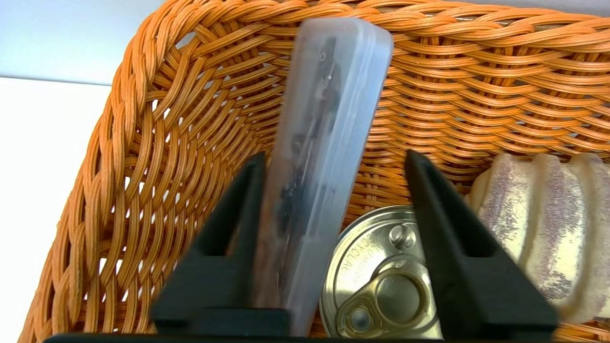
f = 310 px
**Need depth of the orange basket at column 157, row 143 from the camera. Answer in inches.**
4.1 inches

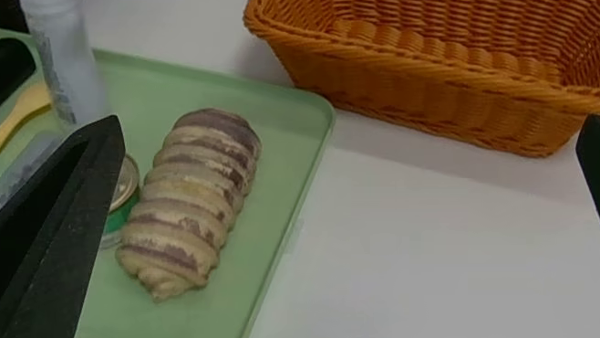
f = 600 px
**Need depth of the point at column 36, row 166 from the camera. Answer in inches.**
17.2 inches

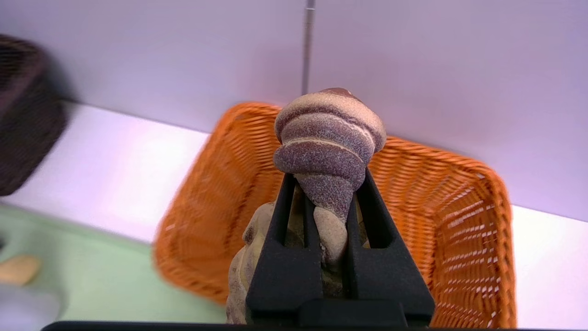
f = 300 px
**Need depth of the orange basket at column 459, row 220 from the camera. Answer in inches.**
12.4 inches

